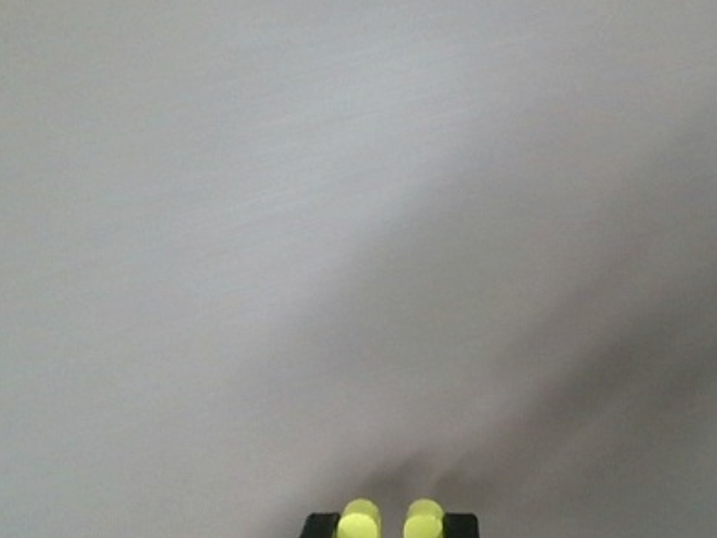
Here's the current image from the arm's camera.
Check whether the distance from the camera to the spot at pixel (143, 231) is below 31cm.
Yes.

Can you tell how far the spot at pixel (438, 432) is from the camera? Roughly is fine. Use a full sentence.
Relative to the camera, the spot at pixel (438, 432) sits at a depth of 19cm.

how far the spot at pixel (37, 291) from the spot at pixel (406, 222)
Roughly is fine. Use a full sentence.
The vector from the spot at pixel (37, 291) to the spot at pixel (406, 222) has a length of 10cm.

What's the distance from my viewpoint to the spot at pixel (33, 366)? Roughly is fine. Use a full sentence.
Looking through the camera, the spot at pixel (33, 366) is about 21cm away.

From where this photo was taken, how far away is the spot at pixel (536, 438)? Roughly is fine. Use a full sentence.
The z-distance from the camera to the spot at pixel (536, 438) is 19cm.

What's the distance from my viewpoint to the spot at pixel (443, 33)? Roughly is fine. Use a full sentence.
Measured from the camera, the spot at pixel (443, 33) is 19cm away.

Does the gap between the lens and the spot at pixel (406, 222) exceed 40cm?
No.

